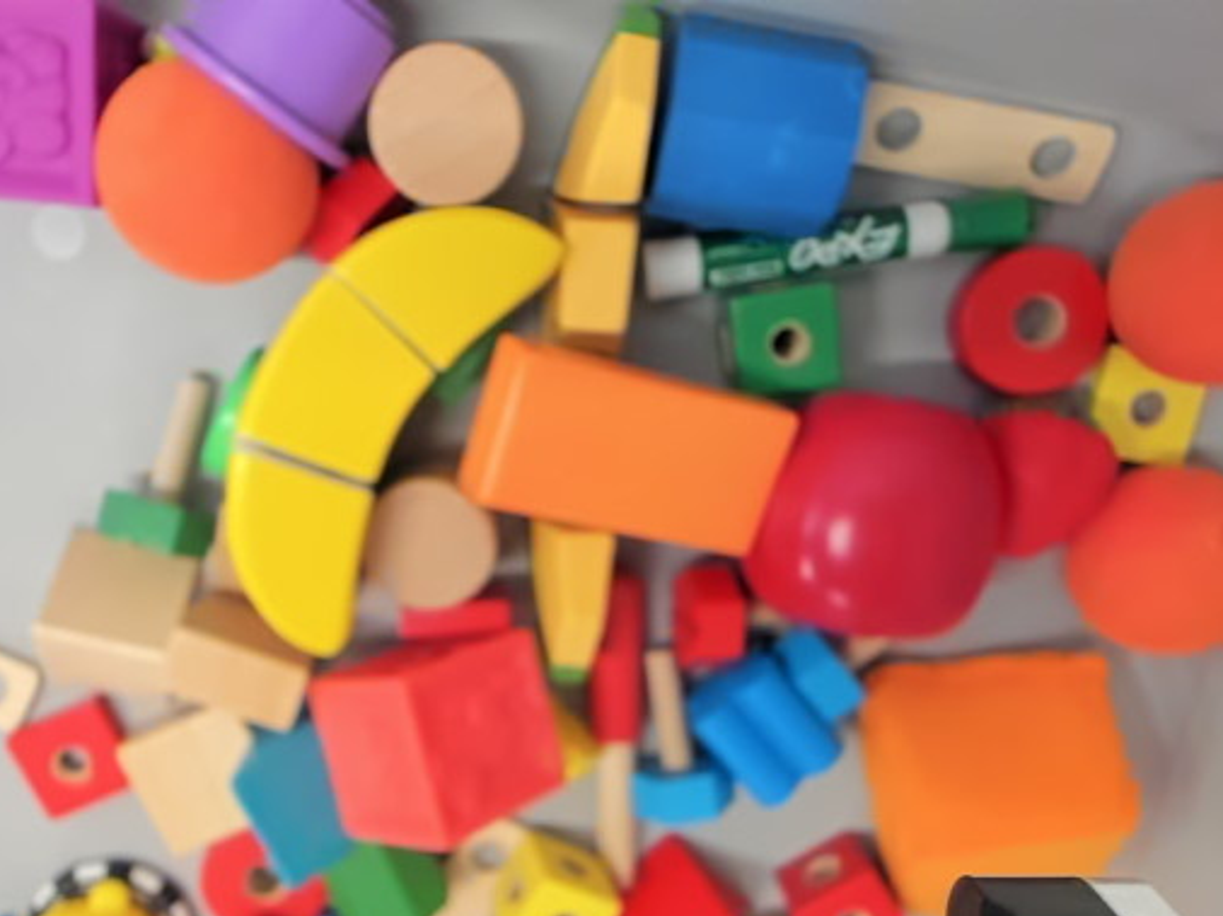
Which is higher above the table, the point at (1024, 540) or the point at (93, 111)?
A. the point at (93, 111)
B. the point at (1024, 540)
A.
